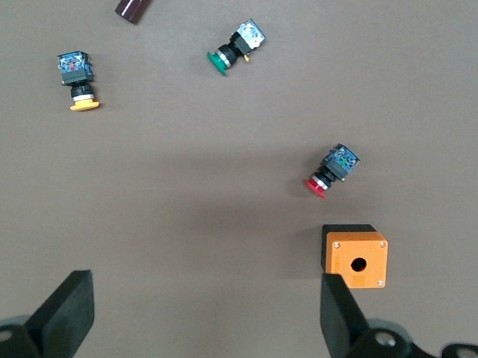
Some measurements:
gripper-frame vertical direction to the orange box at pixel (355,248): down
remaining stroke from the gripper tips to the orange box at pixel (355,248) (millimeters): 353
